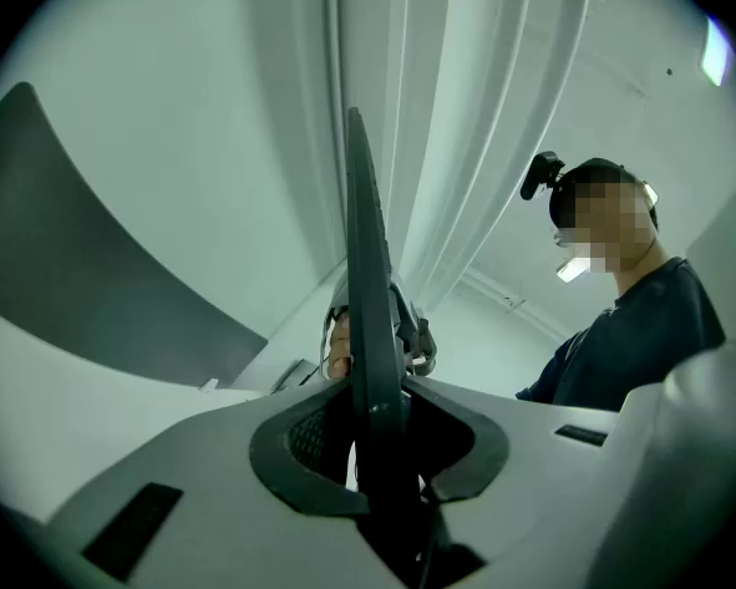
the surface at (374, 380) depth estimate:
91 mm
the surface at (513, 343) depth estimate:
2324 mm
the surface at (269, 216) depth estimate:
631 mm
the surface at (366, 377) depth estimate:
91 mm
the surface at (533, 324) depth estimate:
2467 mm
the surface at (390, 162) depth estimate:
708 mm
